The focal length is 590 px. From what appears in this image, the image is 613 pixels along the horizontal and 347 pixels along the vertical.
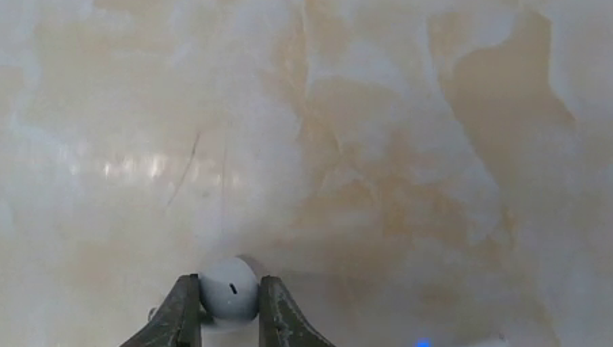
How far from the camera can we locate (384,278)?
15.4 centimetres

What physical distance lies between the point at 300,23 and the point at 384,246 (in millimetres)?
62

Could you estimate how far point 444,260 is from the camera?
0.154m

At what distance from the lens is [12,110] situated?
0.156m

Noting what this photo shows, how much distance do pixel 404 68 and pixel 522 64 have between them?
2.9cm

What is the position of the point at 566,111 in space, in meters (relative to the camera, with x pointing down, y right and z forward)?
(-0.015, 0.065, 0.154)

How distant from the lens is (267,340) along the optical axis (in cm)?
10.5

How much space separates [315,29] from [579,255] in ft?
0.291

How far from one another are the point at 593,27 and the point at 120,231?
0.433 feet

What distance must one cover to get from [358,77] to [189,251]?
6.4 centimetres

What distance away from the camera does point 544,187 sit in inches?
6.07

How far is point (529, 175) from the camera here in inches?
6.07

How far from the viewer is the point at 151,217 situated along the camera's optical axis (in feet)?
0.509

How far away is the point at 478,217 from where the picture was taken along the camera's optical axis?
154mm

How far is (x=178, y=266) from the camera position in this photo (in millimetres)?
155

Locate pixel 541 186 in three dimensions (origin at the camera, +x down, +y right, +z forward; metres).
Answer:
(0.004, 0.059, 0.154)

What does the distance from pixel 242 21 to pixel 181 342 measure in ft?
0.294

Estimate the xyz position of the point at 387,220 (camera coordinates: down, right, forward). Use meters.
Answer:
(0.012, 0.021, 0.155)
